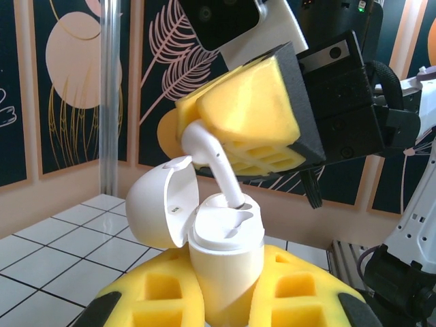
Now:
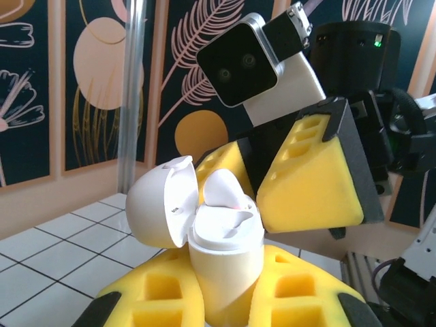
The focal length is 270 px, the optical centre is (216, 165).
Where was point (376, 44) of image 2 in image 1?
moved
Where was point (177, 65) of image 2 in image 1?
[156, 60]
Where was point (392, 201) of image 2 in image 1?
[373, 190]
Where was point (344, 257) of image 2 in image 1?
[330, 245]
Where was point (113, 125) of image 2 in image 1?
[92, 125]
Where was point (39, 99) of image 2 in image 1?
[9, 99]
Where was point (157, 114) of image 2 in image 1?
[138, 111]
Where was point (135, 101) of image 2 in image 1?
[114, 99]
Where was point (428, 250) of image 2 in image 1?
[409, 236]
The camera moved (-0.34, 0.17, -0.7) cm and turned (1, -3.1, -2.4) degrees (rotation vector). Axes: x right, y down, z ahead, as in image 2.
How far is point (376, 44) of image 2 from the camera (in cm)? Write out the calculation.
Same point in image 1: it moved, so can't triangulate
Depth ~ 19.5 cm
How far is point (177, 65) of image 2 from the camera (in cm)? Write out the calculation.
Same point in image 1: (156, 60)
Lens distortion: small
With the camera's turn undone = (156, 60) rotated by (-1, 3.1, 2.4) degrees = (176, 64)
Parallax in x = 176 - 177 = -1 px, too small to triangulate
Depth ~ 81.1 cm
